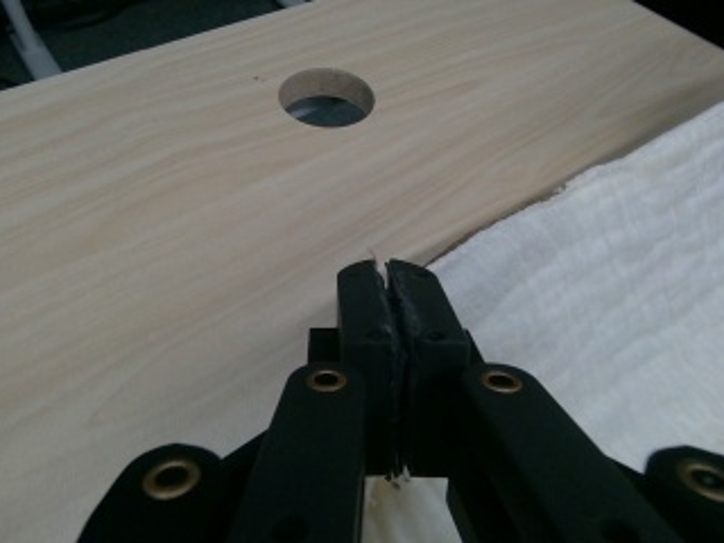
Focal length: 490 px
What's the z-distance of the spot at (69, 227) from the camera, in meters? Roughly is fine. Return JSON. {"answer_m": 0.19}
Would you say the spot at (614, 100) is behind the spot at (618, 250), depth-wise, from the camera's view? Return JSON. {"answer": true}
How far from the camera would you say the spot at (32, 57) is, in meters? Roughly is fine. Return JSON. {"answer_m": 1.23}
Between the spot at (100, 433) and the spot at (191, 292), how far is it, in meters? Roughly is fine. Return JSON. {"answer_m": 0.06}
